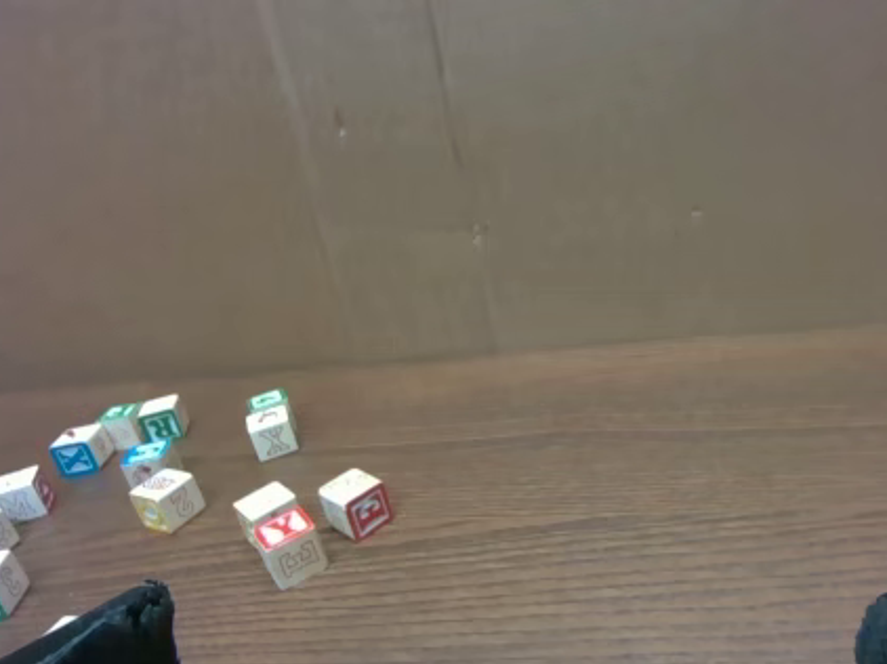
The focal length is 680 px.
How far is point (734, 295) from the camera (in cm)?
59.4
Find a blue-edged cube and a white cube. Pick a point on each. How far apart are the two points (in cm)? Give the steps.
Blue-edged cube: at (80, 450), depth ≈ 55.2 cm
White cube: at (169, 501), depth ≈ 45.7 cm
Difference in the image plane ≈ 12.6 cm
Depth difference = 55.2 - 45.7 = 9.5 cm
Straight-line distance = √(difference in the image plane² + depth difference²) = √(12.6² + 9.5²) = 15.8 cm
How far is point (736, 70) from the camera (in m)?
0.516
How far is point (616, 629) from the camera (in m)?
0.325
